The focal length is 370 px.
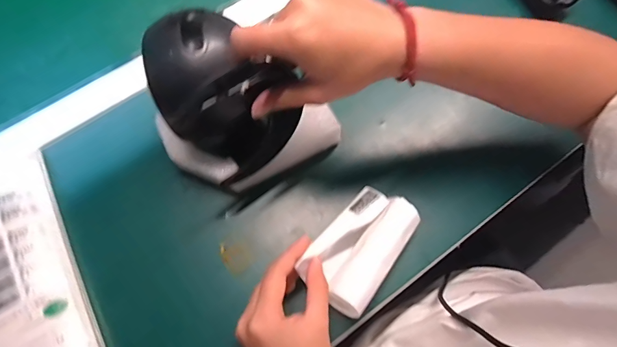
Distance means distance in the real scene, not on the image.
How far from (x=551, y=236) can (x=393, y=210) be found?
1.029 feet

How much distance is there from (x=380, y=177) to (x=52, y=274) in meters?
0.338

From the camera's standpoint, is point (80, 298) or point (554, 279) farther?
point (554, 279)

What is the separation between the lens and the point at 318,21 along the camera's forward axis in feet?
0.757

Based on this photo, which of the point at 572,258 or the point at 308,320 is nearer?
the point at 308,320

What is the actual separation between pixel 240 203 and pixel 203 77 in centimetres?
14.2

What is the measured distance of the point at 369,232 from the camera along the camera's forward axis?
0.331m

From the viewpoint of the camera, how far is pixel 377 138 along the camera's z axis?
41.1 cm

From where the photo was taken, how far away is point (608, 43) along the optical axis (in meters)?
0.285

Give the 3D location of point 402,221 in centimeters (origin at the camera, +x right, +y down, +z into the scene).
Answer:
(8.6, 4.3, 33.3)

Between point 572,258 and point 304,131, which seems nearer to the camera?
point 304,131

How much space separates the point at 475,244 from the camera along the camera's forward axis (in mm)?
558

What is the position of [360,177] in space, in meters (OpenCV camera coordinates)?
(0.058, 0.004, 0.410)

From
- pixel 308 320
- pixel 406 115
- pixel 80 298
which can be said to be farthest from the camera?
pixel 406 115

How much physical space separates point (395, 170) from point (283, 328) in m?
0.213

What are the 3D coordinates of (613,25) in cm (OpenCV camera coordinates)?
(38.4, -18.7, 46.2)

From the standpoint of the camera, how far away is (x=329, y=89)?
0.259 m

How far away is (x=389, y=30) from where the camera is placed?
0.246 meters

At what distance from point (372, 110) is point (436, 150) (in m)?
0.084

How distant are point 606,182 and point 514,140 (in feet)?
0.387

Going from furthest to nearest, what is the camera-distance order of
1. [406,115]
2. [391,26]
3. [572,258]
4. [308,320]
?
[572,258] → [406,115] → [308,320] → [391,26]

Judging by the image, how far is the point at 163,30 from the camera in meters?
0.294

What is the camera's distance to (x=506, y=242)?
0.538 metres
